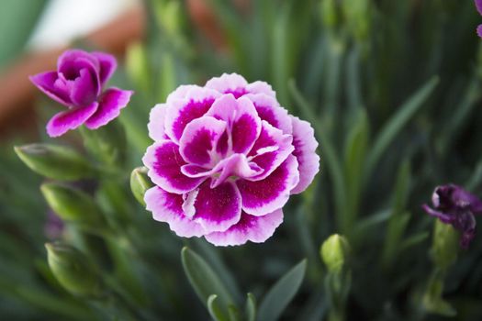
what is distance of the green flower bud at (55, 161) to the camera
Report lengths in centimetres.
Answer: Around 27.0 cm
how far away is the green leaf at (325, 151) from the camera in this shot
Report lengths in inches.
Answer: Around 11.7 in
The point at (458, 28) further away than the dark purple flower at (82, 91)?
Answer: Yes
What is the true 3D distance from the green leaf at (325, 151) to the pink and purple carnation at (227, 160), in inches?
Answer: Around 3.2 in
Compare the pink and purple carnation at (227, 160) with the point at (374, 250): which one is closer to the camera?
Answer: The pink and purple carnation at (227, 160)
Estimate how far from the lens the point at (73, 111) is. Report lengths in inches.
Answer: Around 9.6 in
